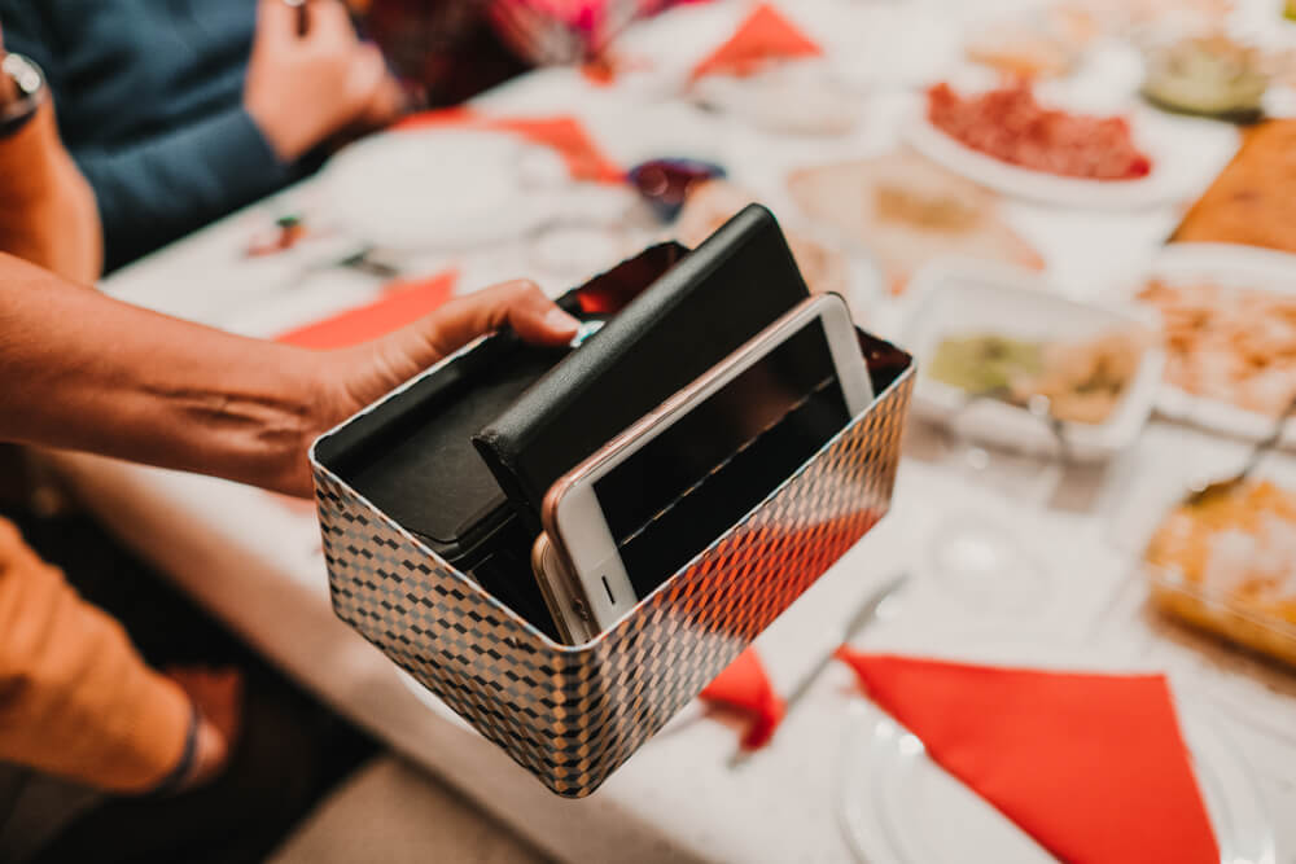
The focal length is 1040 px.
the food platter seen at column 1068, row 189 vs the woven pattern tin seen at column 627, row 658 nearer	the woven pattern tin
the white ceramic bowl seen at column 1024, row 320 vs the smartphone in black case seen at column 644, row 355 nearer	the smartphone in black case
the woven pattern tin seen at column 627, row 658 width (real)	18.2 centimeters
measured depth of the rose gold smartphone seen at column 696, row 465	37.8 centimeters
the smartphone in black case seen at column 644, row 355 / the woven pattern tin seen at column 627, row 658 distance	10.7 centimeters
